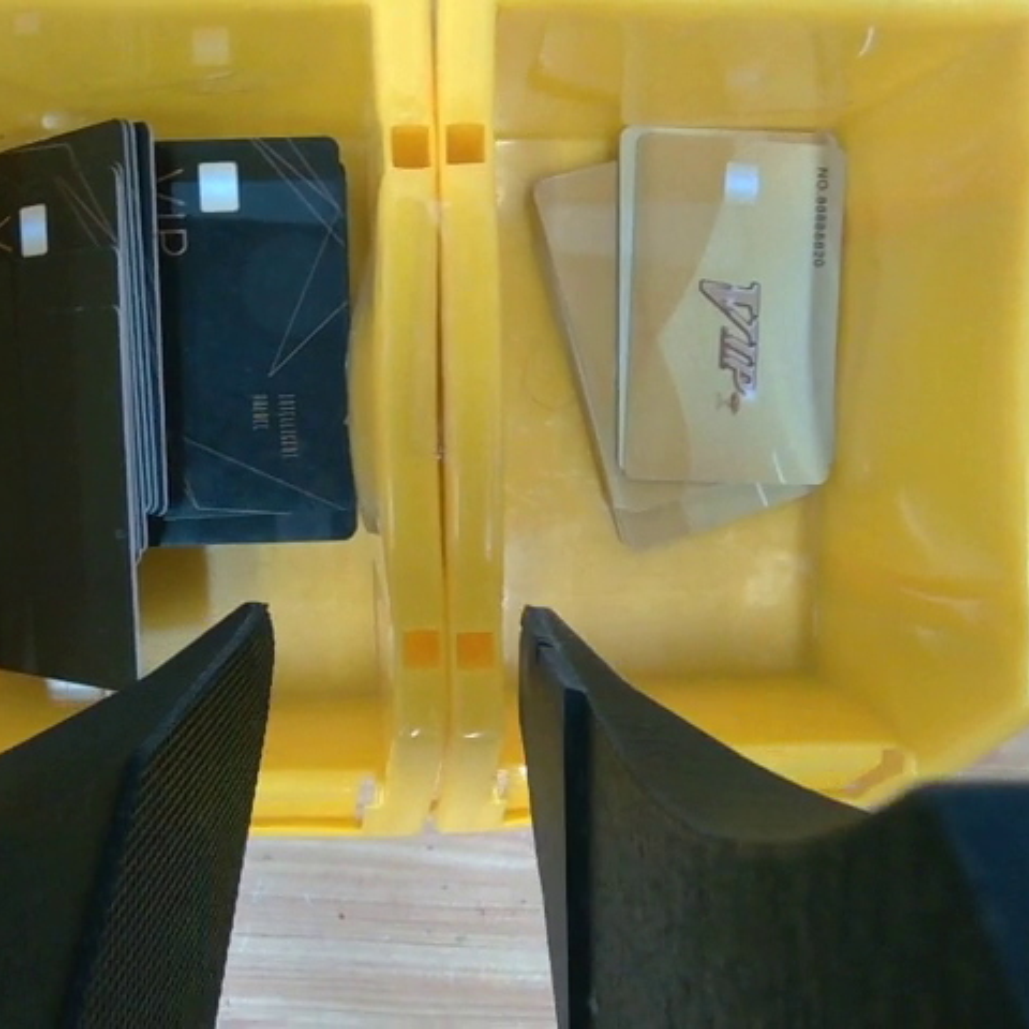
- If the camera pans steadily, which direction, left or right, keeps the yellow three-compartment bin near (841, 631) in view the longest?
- right
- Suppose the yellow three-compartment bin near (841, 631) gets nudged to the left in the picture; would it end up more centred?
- yes
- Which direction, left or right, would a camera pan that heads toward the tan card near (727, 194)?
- right
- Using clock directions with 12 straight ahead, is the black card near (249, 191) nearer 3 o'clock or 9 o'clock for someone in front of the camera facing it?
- 3 o'clock
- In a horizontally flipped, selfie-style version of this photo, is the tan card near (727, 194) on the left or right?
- left
